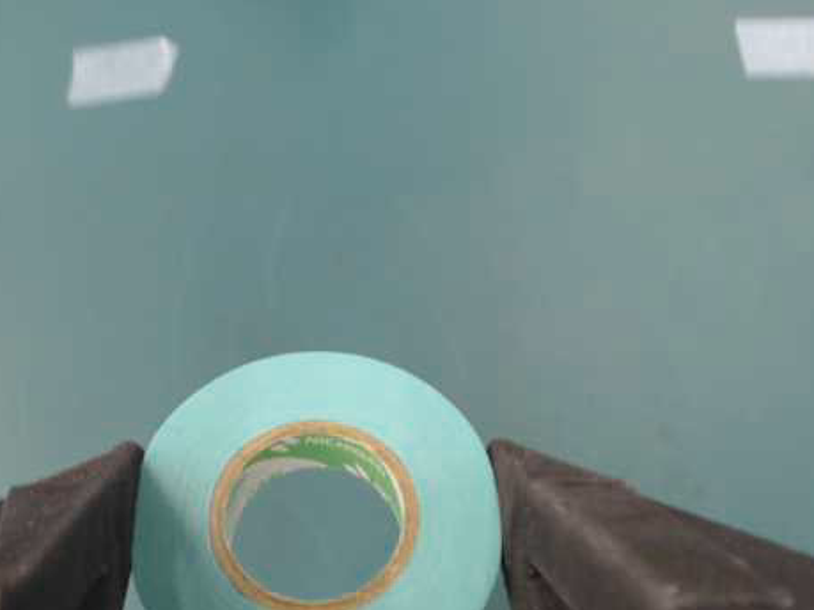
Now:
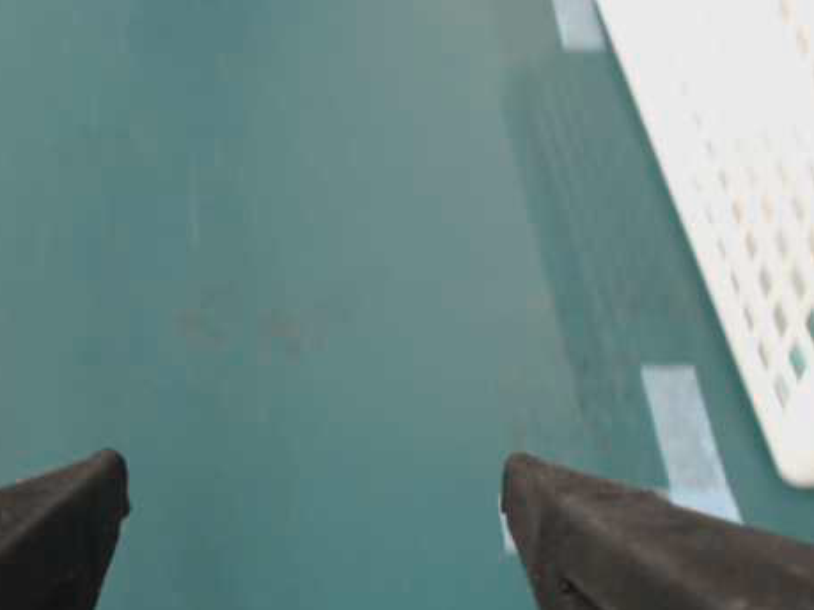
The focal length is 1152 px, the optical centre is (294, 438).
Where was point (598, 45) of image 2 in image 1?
out of view
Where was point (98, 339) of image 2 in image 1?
out of view
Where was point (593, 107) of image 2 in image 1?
out of view
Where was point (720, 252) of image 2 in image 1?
out of view
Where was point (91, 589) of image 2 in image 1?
on the gripper
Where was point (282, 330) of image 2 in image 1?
out of view
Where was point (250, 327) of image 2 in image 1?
out of view
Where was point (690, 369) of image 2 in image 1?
out of view
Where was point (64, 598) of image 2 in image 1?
on the gripper
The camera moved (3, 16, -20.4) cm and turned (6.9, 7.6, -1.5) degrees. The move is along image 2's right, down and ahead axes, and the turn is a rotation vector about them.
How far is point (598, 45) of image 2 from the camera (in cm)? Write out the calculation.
Same point in image 1: out of view, so can't triangulate
Depth by eye ≈ 48.0 cm
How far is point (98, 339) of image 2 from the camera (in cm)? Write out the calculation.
Same point in image 1: out of view, so can't triangulate
Depth by eye ≈ 37.4 cm
